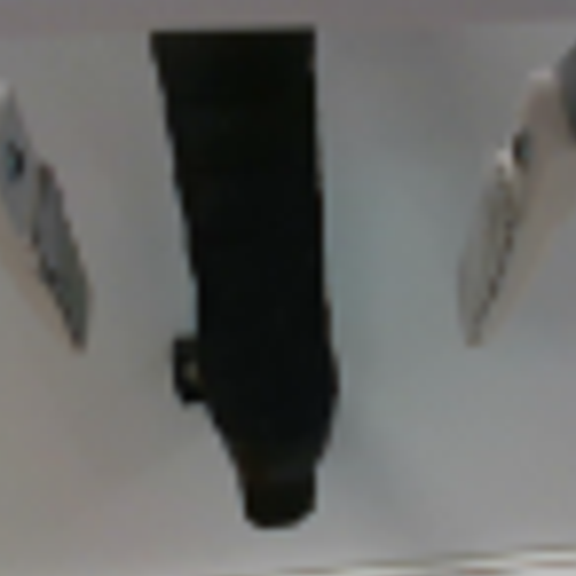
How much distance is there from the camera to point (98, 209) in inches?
10.09

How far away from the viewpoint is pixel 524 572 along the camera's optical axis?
0.341 m

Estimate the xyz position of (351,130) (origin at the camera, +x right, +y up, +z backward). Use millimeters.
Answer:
(19, 49, -255)

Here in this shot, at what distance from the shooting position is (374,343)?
29.0 cm

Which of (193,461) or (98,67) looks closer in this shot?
(98,67)

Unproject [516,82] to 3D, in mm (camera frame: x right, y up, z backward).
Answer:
(70, 63, -255)

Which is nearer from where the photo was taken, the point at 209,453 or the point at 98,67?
the point at 98,67

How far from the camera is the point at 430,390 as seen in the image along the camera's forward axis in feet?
0.988

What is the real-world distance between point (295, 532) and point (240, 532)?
0.070ft

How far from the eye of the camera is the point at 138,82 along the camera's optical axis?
0.240 metres

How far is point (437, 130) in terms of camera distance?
0.847ft

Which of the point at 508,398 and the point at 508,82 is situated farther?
the point at 508,398

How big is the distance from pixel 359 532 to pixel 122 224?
0.514ft

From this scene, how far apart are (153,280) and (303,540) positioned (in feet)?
0.416

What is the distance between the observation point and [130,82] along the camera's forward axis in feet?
0.788

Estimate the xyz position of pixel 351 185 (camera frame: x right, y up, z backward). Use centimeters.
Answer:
(2.0, 3.3, -26.3)

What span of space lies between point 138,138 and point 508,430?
0.174 m

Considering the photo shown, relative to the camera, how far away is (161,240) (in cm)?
26.3

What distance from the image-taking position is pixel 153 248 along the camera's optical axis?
0.264 meters

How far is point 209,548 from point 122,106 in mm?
175

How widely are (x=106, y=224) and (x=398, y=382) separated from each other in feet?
0.383
